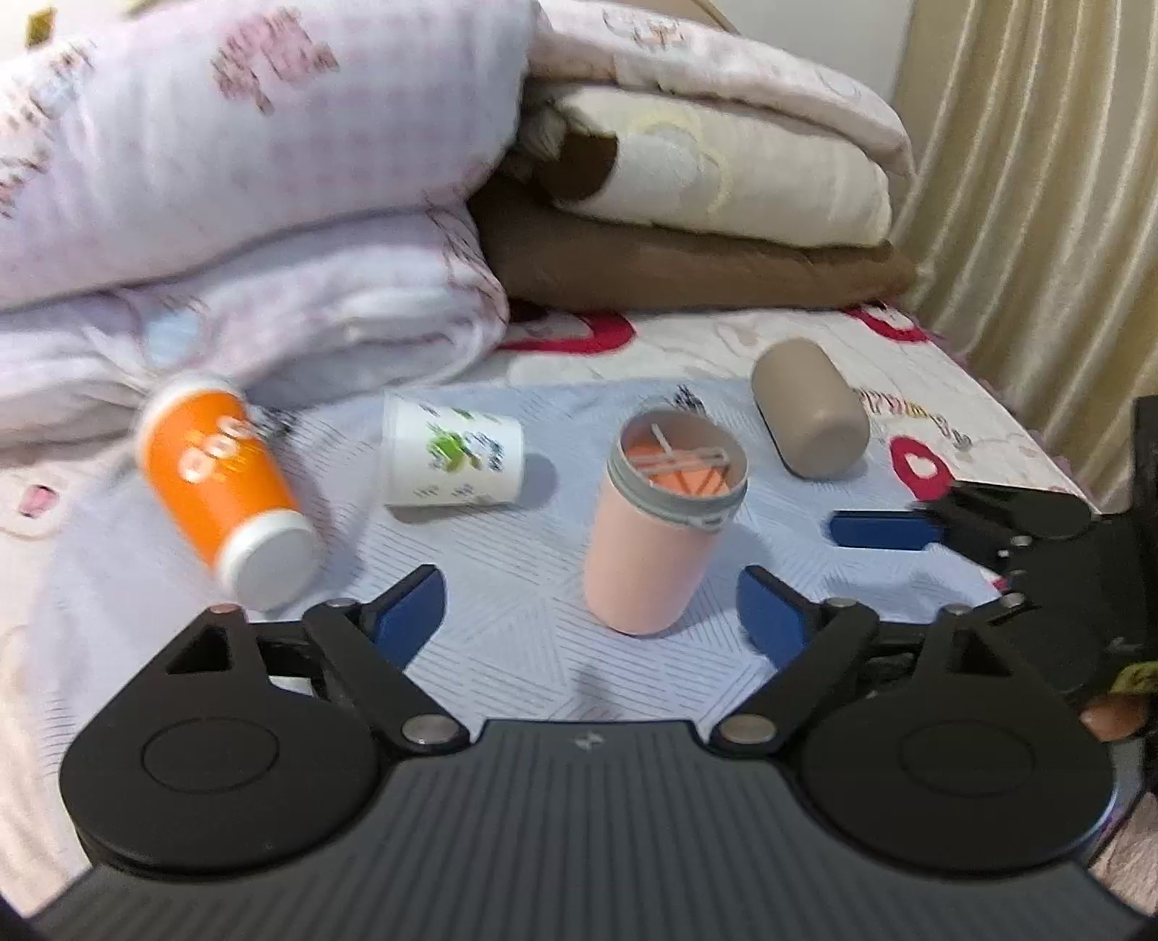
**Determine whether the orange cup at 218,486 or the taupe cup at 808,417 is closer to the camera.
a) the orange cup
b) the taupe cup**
a) the orange cup

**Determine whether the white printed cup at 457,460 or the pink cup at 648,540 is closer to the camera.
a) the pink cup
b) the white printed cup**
a) the pink cup

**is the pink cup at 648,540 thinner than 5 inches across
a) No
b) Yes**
b) Yes

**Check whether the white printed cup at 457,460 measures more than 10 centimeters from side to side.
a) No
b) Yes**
a) No

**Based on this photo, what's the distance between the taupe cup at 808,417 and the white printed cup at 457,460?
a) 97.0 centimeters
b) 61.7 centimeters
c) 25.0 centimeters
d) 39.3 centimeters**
c) 25.0 centimeters

